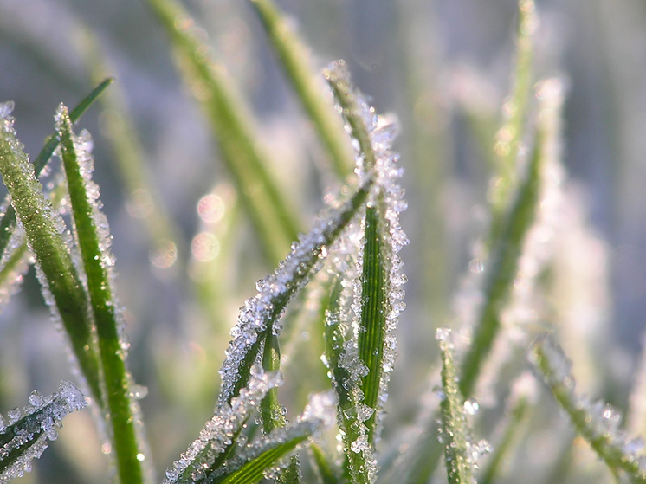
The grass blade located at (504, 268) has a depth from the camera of 99 mm.
